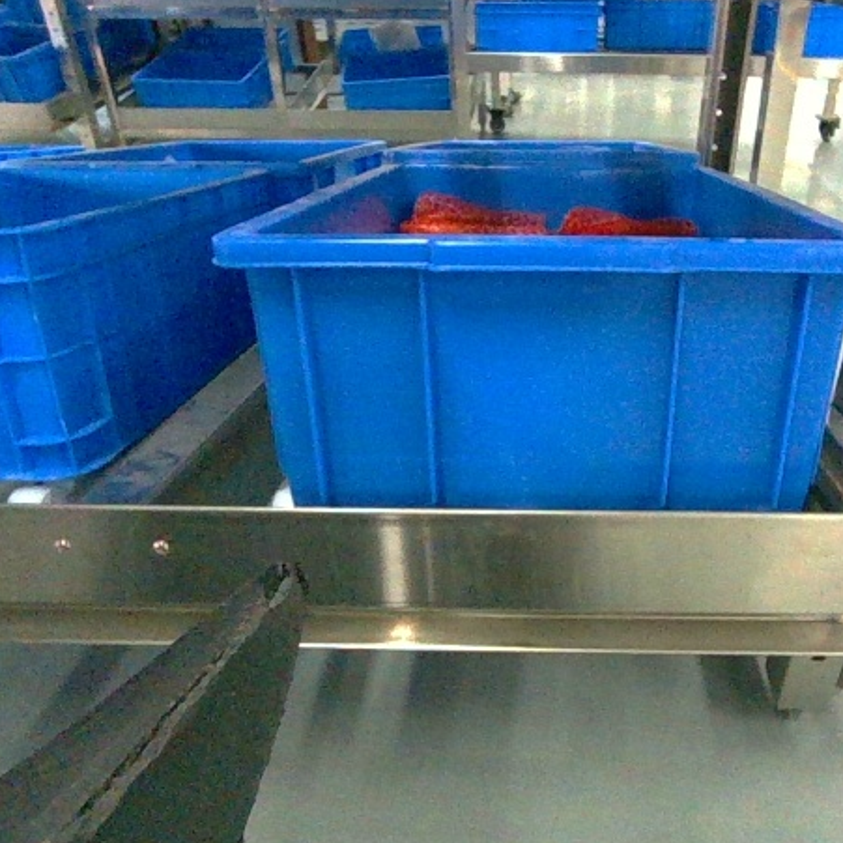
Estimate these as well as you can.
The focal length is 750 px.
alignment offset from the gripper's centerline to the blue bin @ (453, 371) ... 5.7 centimeters to the left, 11.5 centimeters down
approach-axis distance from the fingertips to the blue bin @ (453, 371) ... 29.1 centimeters
